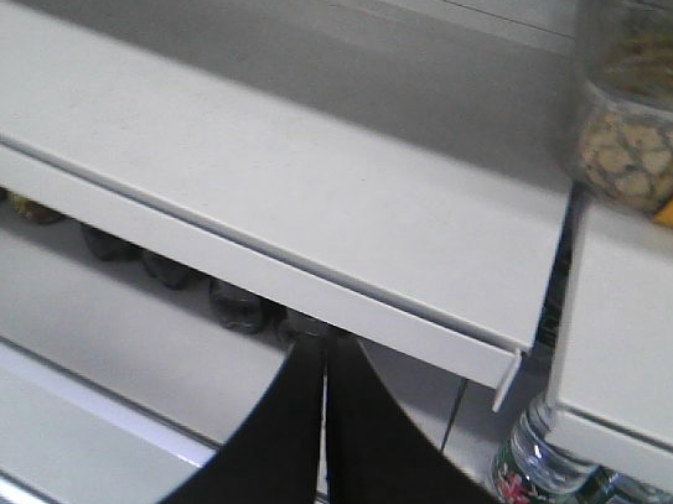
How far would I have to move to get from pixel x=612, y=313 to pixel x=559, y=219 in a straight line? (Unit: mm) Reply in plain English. The Euclidean distance from pixel x=612, y=313 to pixel x=559, y=219 measures 76 mm.
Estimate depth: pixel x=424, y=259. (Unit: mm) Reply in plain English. The z-distance from the camera to pixel x=424, y=259 is 365 mm.
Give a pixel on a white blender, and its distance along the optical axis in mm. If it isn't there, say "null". null
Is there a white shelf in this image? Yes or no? Yes.
